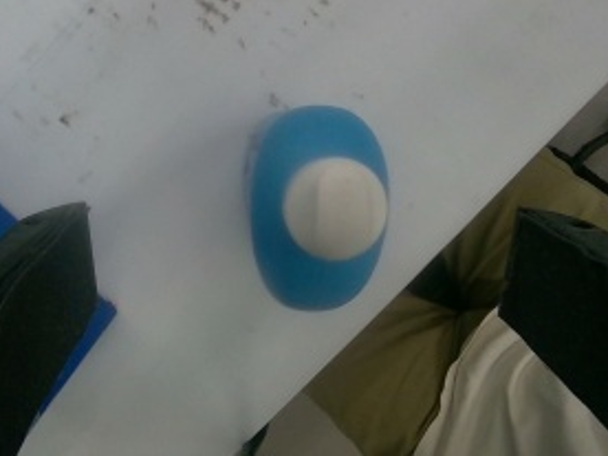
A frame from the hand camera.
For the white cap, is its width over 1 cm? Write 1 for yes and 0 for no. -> 1
